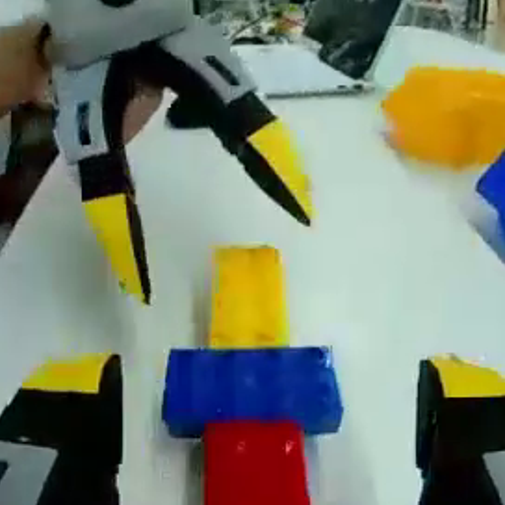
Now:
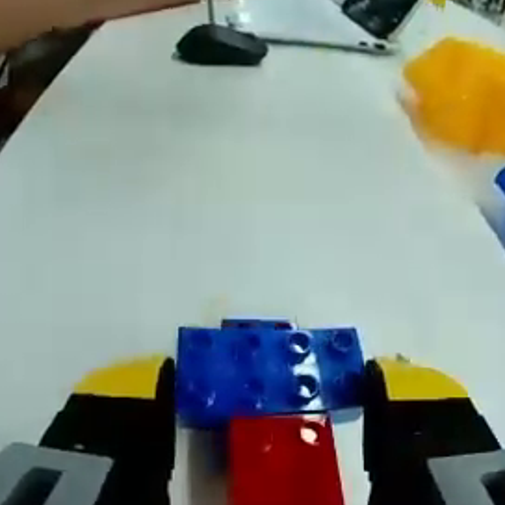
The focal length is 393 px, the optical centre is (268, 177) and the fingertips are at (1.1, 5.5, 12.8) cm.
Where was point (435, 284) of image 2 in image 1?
[429, 295]
